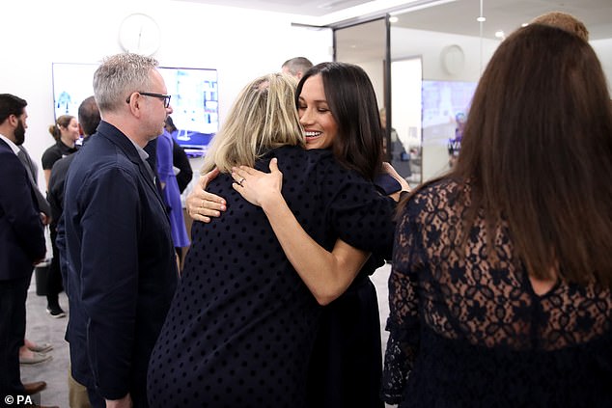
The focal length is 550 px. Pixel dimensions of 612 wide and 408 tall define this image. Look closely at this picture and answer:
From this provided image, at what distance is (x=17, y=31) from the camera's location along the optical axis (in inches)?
211

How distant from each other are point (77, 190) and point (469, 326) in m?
1.20

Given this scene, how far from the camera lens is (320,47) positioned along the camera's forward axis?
6.86 m

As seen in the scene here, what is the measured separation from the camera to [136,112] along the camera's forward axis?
6.08ft

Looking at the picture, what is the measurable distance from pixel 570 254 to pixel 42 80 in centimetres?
568

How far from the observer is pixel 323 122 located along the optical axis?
1505mm

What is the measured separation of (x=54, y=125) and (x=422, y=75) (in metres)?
3.54

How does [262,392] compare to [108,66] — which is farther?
[108,66]

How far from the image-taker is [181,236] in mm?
4246

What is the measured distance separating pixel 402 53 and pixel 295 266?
4721 mm

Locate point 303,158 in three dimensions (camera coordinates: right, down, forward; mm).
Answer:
(-6, -113, 1372)

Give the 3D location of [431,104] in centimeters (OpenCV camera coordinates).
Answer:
(118, -93, 514)

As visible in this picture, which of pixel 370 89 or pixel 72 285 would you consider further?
pixel 72 285

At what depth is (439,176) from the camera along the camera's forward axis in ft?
3.56

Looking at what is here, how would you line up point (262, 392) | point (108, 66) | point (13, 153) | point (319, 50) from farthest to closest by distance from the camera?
1. point (319, 50)
2. point (13, 153)
3. point (108, 66)
4. point (262, 392)

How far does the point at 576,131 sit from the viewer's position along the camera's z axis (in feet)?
3.11

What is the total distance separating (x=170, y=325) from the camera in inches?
52.7

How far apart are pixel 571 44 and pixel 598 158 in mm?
206

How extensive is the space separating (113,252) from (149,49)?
4.82 m

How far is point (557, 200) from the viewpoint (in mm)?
942

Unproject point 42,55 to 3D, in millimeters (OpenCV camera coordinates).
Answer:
(-2624, -1483, 5484)

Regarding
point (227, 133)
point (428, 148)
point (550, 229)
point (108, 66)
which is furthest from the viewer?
point (428, 148)

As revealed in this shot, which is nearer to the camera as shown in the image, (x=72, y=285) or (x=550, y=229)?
(x=550, y=229)
